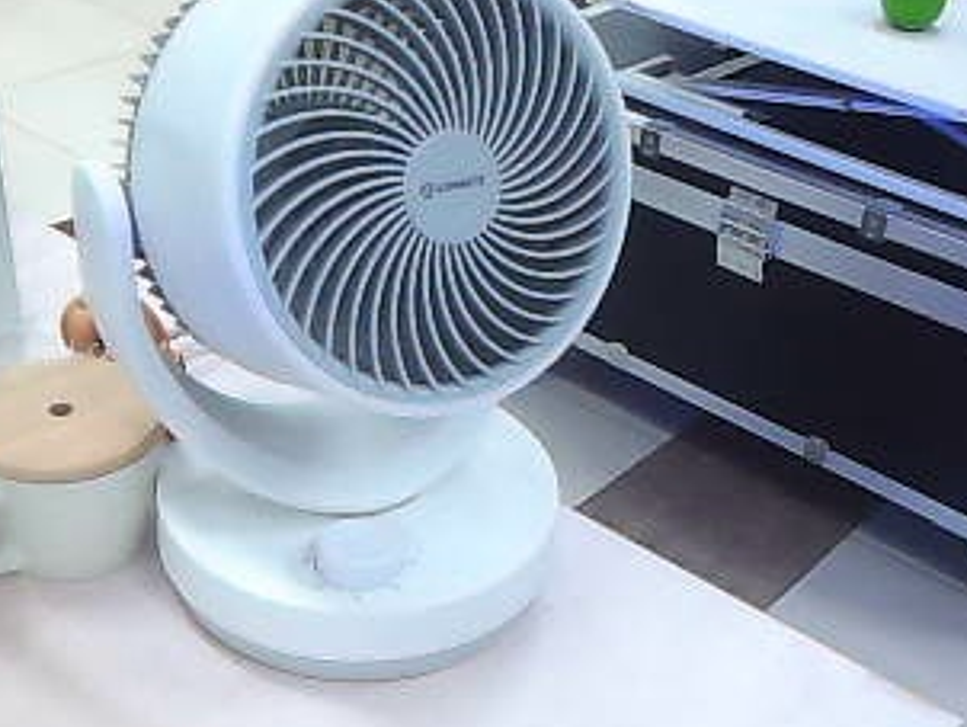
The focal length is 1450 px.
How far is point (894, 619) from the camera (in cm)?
183.6
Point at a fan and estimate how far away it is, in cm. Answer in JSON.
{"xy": [379, 184], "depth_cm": 58.0}
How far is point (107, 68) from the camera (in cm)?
333.8
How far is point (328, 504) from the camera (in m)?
0.700
